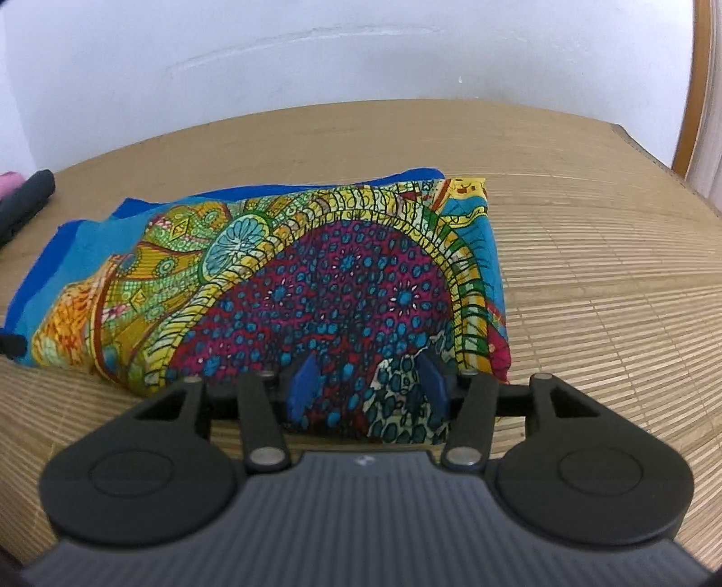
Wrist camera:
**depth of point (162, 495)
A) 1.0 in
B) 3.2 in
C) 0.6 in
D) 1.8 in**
D

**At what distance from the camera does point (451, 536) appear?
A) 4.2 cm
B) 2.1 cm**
A

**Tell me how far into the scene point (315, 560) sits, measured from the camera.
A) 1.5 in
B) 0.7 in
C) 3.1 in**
A

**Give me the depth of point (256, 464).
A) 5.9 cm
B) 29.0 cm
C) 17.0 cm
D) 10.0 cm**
A

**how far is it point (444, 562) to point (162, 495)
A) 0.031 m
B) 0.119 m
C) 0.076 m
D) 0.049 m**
D

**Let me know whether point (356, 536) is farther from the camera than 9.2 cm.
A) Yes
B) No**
B

